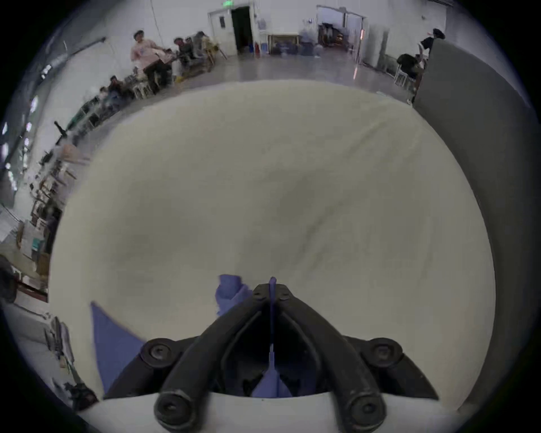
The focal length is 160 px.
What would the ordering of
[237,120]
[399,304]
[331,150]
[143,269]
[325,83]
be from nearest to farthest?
[399,304]
[143,269]
[331,150]
[237,120]
[325,83]

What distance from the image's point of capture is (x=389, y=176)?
283mm

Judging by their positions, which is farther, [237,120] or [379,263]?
[237,120]

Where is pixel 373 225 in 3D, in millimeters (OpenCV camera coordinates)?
(176, 16, 238)

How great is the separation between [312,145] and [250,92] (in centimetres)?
40.5

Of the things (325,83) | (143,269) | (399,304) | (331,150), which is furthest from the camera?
(325,83)

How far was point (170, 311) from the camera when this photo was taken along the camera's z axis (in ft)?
0.650

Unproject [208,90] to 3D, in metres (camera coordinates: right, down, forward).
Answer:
(-0.301, -0.607, 0.577)

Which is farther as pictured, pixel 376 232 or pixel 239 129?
pixel 239 129

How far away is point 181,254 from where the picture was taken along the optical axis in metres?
0.239

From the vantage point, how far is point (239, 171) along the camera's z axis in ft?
1.002

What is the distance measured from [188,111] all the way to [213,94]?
159 mm

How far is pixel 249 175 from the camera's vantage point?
0.299 metres

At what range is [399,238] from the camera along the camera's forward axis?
223 millimetres

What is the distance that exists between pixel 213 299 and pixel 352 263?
0.704ft

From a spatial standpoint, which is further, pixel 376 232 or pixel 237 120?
pixel 237 120

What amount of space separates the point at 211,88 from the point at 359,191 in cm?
79.8

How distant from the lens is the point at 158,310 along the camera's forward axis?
0.646 feet

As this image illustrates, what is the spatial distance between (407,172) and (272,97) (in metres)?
0.481

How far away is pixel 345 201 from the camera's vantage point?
262mm

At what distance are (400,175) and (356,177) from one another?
0.130 meters

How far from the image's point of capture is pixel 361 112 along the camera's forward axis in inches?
16.17

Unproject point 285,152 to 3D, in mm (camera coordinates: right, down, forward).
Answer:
(31, -135, 321)
